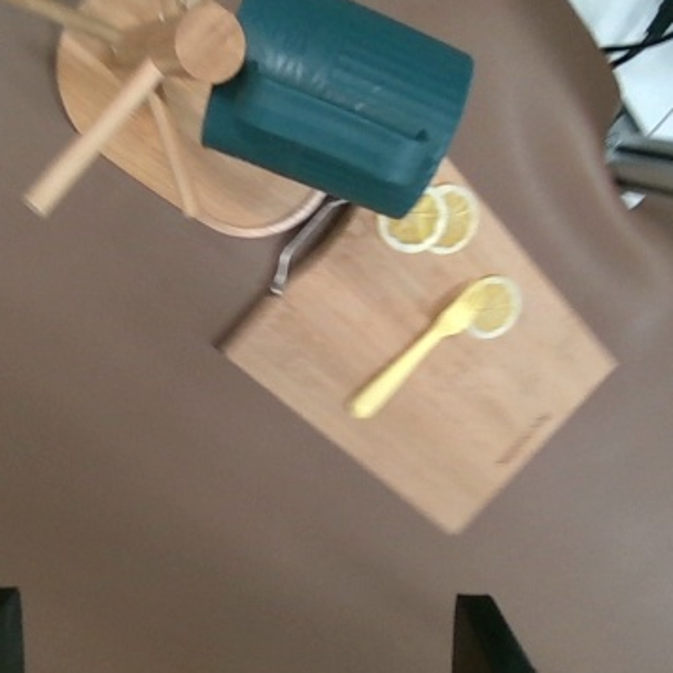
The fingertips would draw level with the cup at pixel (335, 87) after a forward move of 114 millimeters.
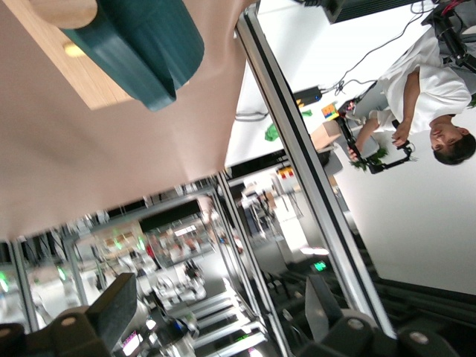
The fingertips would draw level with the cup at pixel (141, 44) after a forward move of 27 millimeters.
